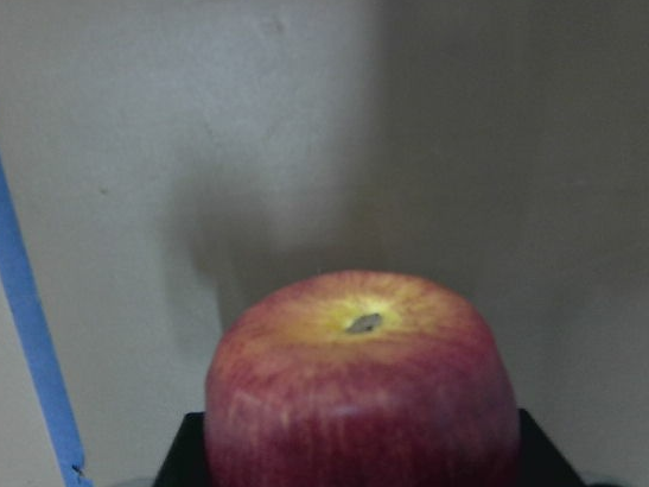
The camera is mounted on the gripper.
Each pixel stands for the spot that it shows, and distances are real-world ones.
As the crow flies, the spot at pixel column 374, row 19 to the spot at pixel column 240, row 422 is 9.9 centimeters.
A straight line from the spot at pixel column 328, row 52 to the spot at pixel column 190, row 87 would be 3.6 centimeters long.
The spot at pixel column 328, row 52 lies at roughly 13.5 centimeters from the camera.
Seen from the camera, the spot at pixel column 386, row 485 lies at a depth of 11.5 centimeters.
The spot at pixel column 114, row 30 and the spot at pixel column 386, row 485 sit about 12.2 centimeters from each other.
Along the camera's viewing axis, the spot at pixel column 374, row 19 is 13.2 centimeters out.
